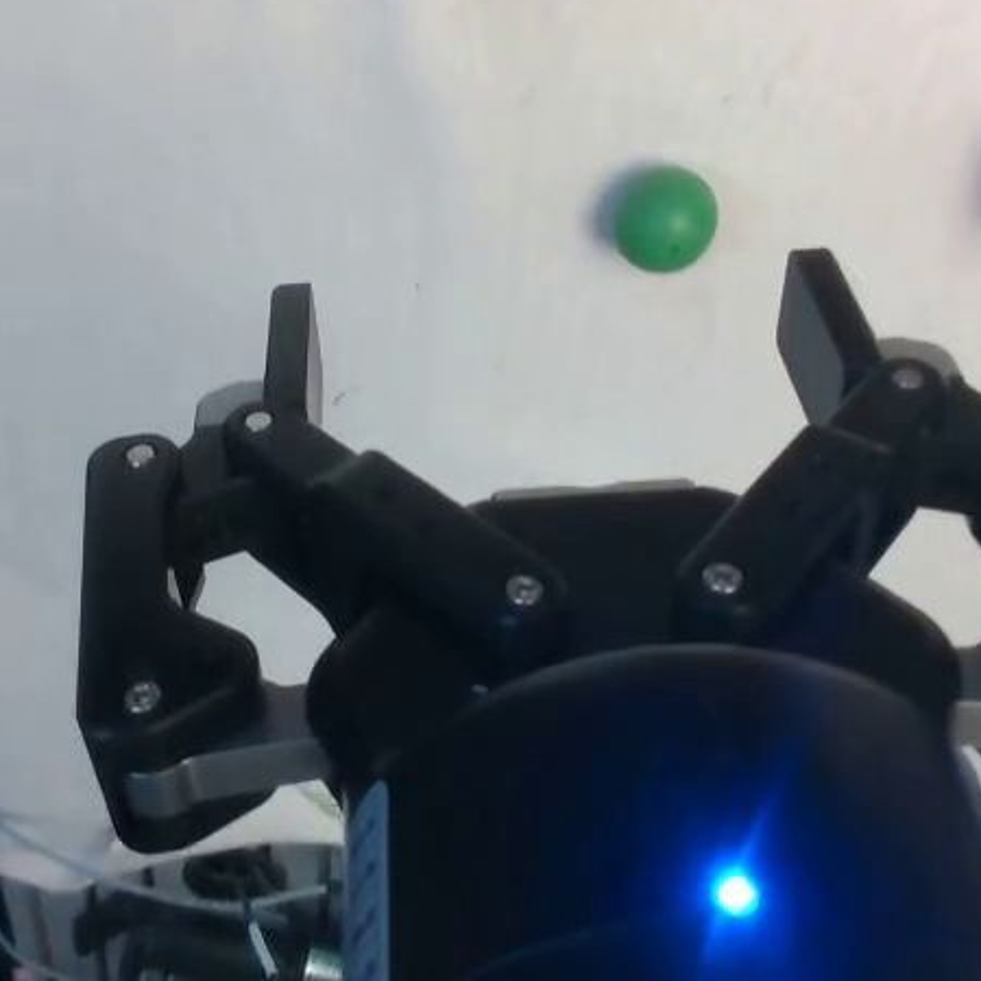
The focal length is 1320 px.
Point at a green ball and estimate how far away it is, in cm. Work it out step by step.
Location: (663, 214)
Edge pixels: (644, 269), (689, 170)
Size in the image = √((689 - 644)² + (269 - 170)²) = 109 px
Actual size ≈ 4.3 cm
Depth = focal length · actual size / size in the image = 1320 · 4.3 / 109 = 52.1 cm
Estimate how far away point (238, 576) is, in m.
0.727
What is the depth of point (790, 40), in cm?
53.4
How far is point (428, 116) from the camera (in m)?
0.556
